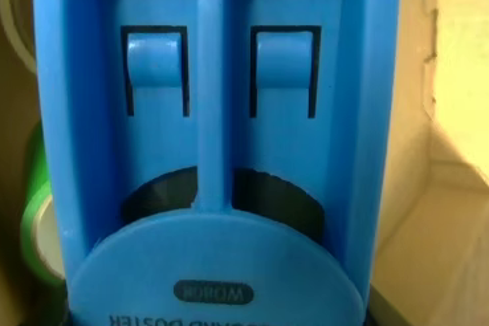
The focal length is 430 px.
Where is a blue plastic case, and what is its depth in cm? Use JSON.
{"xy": [216, 1], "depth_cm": 6.1}
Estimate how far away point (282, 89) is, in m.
0.07
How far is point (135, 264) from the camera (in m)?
0.07
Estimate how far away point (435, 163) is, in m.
0.27
